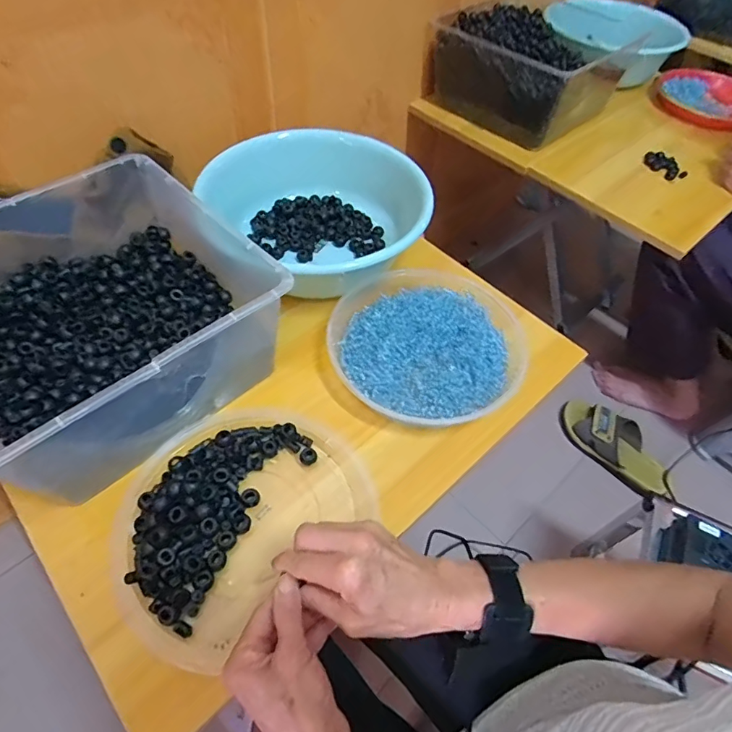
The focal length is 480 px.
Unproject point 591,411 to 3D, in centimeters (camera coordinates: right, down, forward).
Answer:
(49.7, 10.0, 104.9)

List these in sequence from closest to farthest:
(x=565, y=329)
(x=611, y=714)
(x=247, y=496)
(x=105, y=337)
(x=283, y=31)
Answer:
(x=611, y=714), (x=247, y=496), (x=105, y=337), (x=283, y=31), (x=565, y=329)

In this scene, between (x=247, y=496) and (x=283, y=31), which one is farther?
(x=283, y=31)

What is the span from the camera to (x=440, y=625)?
331 millimetres

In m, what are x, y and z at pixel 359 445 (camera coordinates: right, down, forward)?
(-0.008, 0.087, 0.521)

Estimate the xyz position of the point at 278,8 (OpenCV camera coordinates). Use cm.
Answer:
(-12.2, -50.1, 66.7)

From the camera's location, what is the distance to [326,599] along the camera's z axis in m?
0.34

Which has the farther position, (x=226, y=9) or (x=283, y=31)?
(x=283, y=31)

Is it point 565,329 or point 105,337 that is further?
point 565,329

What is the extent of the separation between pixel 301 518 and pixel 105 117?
1.793 ft

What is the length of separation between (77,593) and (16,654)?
1.959 feet

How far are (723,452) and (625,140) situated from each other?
68.8 cm

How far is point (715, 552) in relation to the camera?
0.59 m

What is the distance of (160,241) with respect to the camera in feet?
1.98

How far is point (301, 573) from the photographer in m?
0.34

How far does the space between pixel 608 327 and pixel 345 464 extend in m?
1.00

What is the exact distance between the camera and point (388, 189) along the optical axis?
677 millimetres

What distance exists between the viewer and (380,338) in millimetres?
571

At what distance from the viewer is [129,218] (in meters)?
0.60

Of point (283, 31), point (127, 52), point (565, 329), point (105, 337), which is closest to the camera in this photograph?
point (105, 337)

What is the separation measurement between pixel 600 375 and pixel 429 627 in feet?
3.30

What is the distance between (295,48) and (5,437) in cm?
65.9

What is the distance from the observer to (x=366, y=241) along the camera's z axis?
685mm
